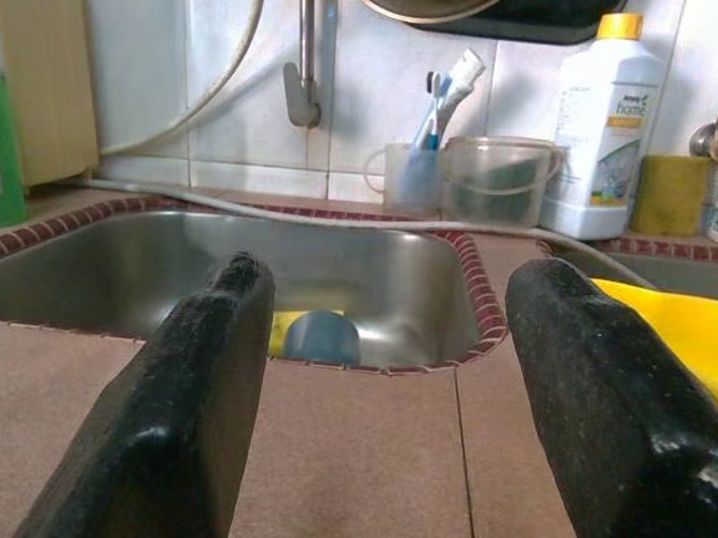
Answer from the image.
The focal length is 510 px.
real distance the spot at (117, 24) to the spot at (81, 45): 0.055 m.
estimated depth of the spot at (244, 18): 0.591 m.
the spot at (97, 178) distance from lens: 0.670 m.
the spot at (117, 24) depth: 0.608 m.
camera-to-spot at (713, 339) distance: 0.216 m.
the spot at (491, 333) depth value: 0.321 m.
